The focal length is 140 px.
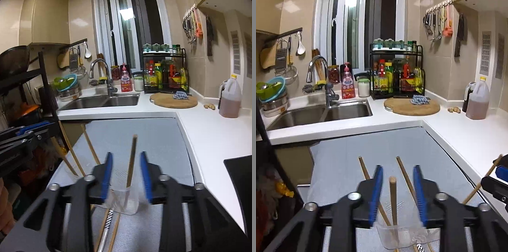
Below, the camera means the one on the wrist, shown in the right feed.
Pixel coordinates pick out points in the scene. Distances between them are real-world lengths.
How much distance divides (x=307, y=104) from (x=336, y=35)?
0.625 metres

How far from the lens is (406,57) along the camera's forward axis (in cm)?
102.7

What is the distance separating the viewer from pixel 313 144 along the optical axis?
2.118 feet

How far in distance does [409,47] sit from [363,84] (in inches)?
18.11

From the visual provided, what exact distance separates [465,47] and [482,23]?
0.793 ft

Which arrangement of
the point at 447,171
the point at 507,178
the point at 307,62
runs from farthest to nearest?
the point at 307,62 → the point at 447,171 → the point at 507,178

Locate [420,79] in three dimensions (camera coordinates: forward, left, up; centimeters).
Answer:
(103.0, -28.6, 35.9)

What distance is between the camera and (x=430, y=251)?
20.9cm

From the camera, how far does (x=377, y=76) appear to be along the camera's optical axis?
994mm

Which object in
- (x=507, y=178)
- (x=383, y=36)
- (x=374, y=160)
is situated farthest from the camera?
(x=383, y=36)

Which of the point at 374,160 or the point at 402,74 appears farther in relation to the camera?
the point at 402,74

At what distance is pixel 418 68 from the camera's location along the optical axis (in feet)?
3.342

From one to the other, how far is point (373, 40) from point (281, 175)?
119.6 cm

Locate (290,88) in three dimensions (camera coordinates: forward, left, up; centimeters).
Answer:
(100.1, 77.6, 32.2)

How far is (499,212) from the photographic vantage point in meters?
0.233

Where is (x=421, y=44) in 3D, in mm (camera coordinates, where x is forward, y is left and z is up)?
(1003, -298, 670)

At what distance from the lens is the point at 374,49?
3.008 feet

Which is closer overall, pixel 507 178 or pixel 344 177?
pixel 507 178

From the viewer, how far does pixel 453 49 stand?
67.0 centimetres

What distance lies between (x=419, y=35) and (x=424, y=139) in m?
0.927

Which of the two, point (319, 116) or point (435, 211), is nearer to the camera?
point (435, 211)

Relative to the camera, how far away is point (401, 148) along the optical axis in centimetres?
55.9

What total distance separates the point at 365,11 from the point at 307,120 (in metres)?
1.001
